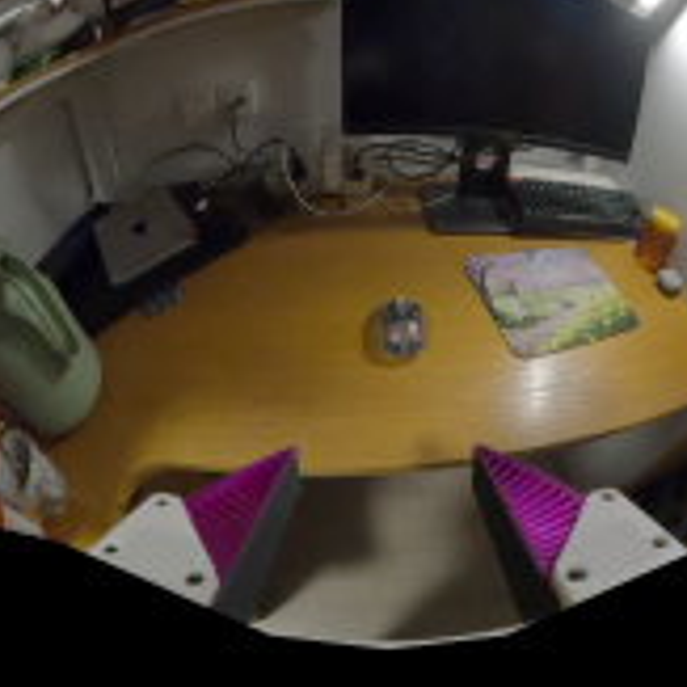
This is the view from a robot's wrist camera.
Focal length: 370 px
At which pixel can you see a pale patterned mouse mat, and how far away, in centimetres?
column 558, row 297, 51 centimetres
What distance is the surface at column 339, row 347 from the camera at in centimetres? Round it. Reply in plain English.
Approximately 48 centimetres.
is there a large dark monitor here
yes
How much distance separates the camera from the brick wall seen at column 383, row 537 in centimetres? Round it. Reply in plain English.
I don't see a brick wall.
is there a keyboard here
yes
